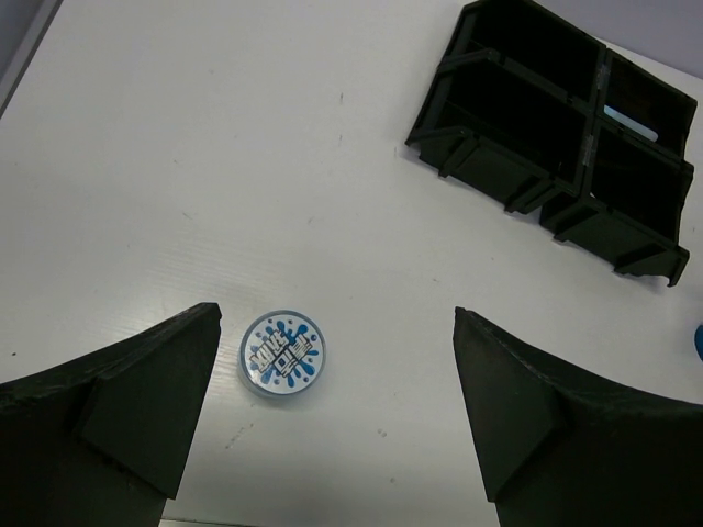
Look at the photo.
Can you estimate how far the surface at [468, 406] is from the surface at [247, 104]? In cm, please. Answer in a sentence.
Measured point to point, the surface at [247, 104] and the surface at [468, 406] are 41.4 centimetres apart.
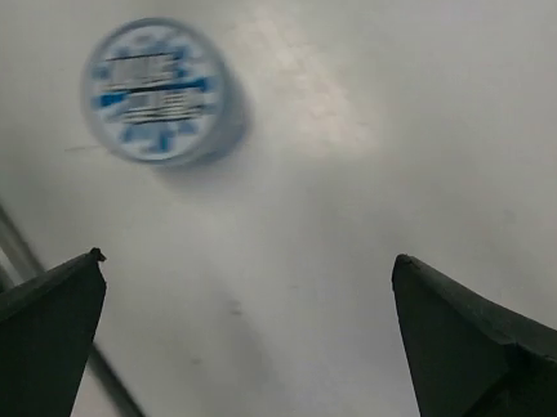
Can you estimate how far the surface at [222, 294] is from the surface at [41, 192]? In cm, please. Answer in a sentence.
Measured point to point, the surface at [41, 192] and the surface at [222, 294] are 12.4 centimetres apart.
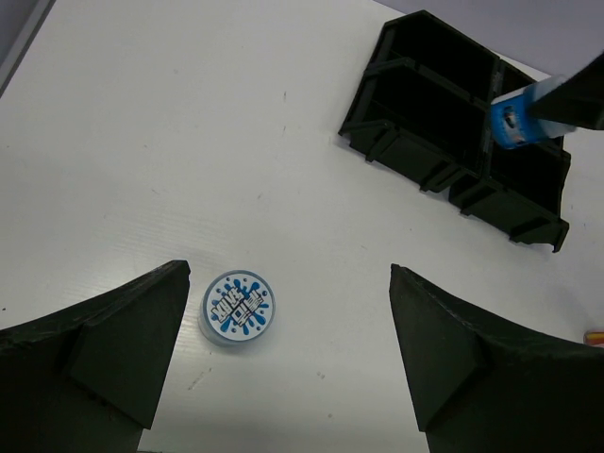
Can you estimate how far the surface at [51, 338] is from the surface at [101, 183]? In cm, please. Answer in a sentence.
Measured point to point, the surface at [101, 183] and the surface at [51, 338] are 36.5 centimetres apart.
